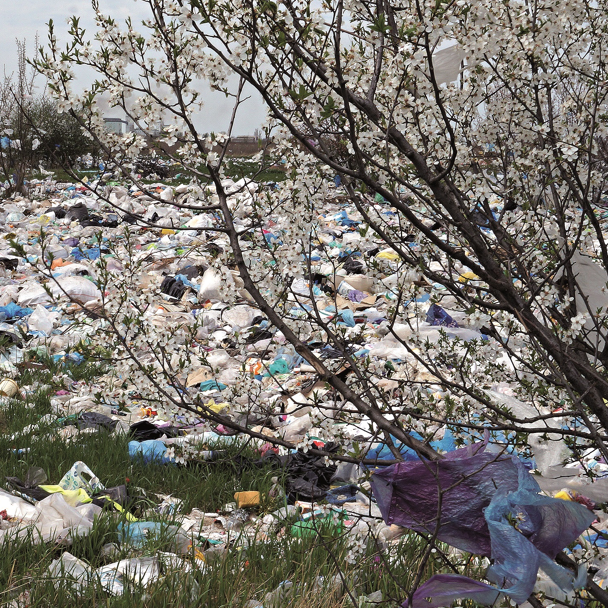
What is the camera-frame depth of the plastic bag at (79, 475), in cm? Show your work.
Edges: (72, 464), (102, 490)
Actual span parallel to the image plane ~ 16.8 cm
Span in the image = sqrt((102 - 72)**2 + (490 - 464)**2) = 40 px
Focal length ~ 780 px
Depth = focal length * actual span / span in the image = 780 * 16.8 / 40 = 327.6 cm
